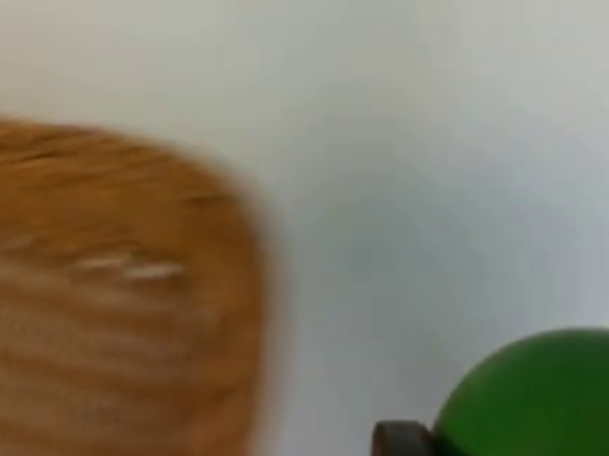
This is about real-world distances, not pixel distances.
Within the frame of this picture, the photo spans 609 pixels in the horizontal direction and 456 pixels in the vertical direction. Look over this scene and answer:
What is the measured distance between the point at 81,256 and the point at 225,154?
0.265 ft

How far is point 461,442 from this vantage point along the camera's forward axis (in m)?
0.11

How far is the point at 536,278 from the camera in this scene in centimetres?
36.4

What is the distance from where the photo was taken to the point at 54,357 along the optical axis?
376 mm

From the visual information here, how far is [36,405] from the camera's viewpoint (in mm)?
374

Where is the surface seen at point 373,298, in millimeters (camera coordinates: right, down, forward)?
(30, 31, 373)

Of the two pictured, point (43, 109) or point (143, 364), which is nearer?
point (143, 364)

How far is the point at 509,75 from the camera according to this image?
1.268 ft

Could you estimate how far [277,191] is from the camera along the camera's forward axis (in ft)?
1.28

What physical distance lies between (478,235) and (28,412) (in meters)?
0.21

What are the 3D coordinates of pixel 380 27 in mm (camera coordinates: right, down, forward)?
(35, -92, 401)

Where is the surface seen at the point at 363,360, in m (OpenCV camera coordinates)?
(0.025, 0.057, 0.368)

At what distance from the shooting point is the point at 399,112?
39.1 centimetres

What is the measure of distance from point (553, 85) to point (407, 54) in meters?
0.06

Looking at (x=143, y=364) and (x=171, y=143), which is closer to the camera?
(x=143, y=364)

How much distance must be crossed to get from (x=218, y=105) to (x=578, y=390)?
12.35 inches

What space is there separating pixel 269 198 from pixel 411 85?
0.268ft

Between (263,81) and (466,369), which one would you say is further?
(263,81)

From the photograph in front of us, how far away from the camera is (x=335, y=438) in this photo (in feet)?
1.19

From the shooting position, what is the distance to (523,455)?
0.11m

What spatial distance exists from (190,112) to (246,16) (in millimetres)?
54
